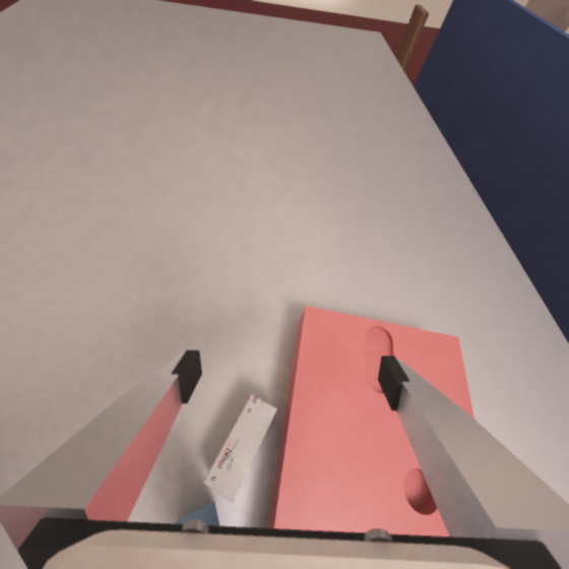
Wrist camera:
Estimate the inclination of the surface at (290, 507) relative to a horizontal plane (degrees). 0°.
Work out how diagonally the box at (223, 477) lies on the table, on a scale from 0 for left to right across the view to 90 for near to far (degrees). 63°.
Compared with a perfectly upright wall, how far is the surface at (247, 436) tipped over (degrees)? 90°.
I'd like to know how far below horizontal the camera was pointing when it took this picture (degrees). 59°.
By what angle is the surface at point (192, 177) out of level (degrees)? 0°.
